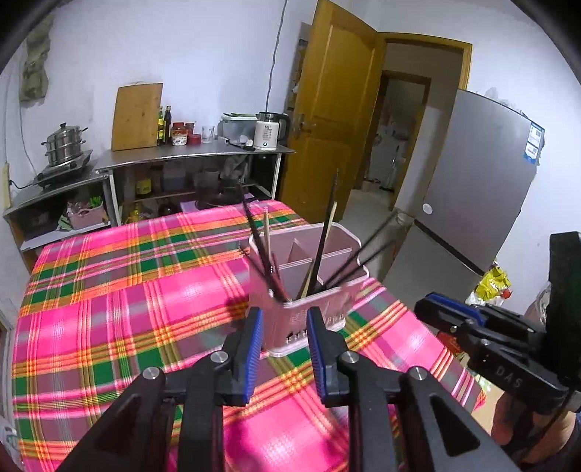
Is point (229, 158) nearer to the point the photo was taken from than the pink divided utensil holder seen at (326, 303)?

no

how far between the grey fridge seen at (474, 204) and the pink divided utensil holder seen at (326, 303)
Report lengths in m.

0.98m

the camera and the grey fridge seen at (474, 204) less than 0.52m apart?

no

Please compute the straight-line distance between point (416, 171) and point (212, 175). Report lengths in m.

2.45m

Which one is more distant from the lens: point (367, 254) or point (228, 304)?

point (367, 254)

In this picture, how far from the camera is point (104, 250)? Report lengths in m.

0.39m

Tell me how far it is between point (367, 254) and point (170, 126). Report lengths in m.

1.83m

